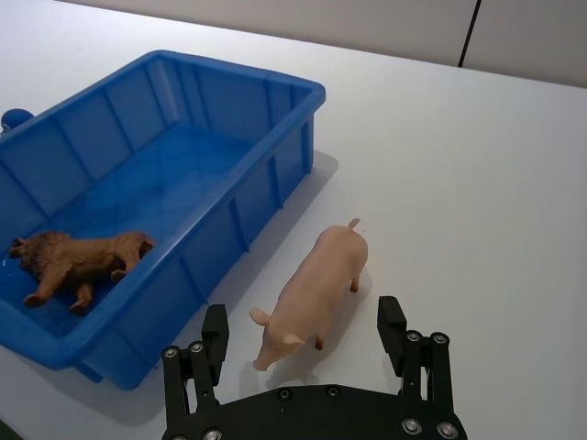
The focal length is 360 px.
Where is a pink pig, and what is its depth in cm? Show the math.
Pixel: (313, 289)
Edge pixels: (253, 365), (366, 242)
Size in the image = √((366 - 253)² + (365 - 242)²) = 167 px
Real size ≈ 8.9 cm
Distance = focal length × real size / size in the image = 360 × 8.9 / 167 = 19.2 cm
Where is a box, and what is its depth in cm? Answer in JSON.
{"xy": [228, 68], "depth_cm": 30.0}
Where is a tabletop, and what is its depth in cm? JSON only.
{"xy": [478, 184], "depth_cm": 29.5}
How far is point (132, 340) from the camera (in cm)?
17.8
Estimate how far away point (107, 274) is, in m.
0.235
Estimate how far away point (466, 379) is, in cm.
19.5
